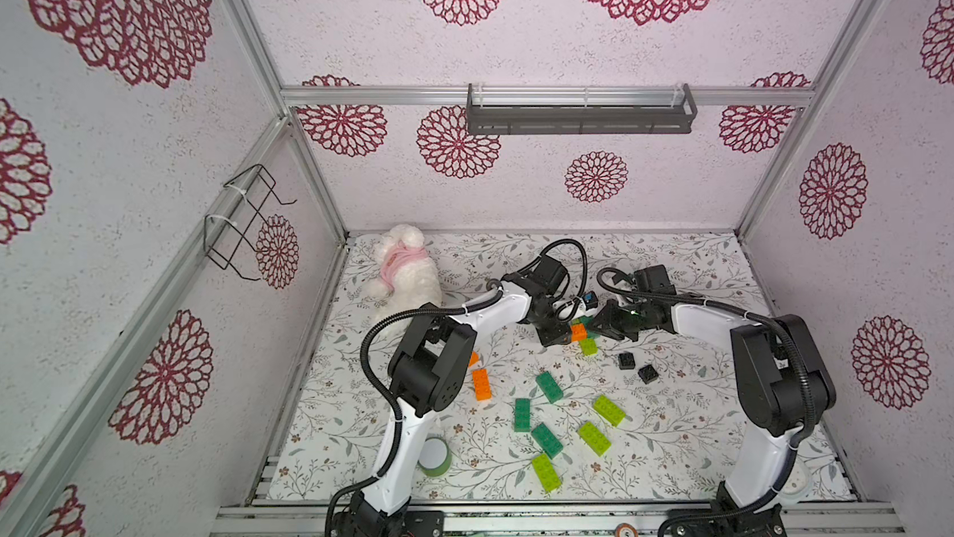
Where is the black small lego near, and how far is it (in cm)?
(648, 374), 94.1 cm
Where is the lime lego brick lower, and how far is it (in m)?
(596, 439), 0.849 m
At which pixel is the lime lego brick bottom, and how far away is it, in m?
(546, 473), 0.808 m
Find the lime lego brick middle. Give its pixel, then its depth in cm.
(605, 408), 89.3 cm
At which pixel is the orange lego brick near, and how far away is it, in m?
(483, 392), 0.916 m
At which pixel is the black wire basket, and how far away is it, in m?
(220, 238), 0.736 m
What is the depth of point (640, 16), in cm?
83.6
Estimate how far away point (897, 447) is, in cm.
78.0
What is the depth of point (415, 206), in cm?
120.6
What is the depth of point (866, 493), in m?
0.84
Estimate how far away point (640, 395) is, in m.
0.93
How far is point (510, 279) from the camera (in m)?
0.76
